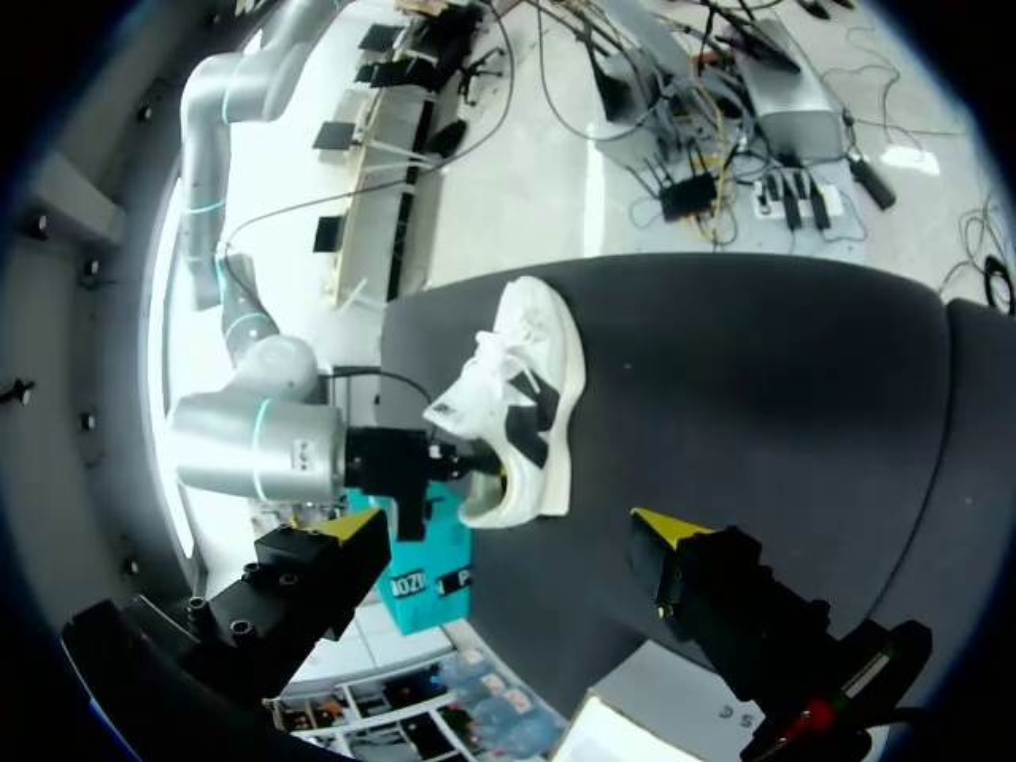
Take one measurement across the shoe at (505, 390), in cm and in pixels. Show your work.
Real span ≈ 28.1 cm
Opposite edges: (487, 527), (520, 279)
Span in the image = √((520 − 487)² + (527 − 279)²) = 250 px
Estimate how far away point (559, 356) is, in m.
0.348
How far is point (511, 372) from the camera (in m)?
0.347
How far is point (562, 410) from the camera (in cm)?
36.0
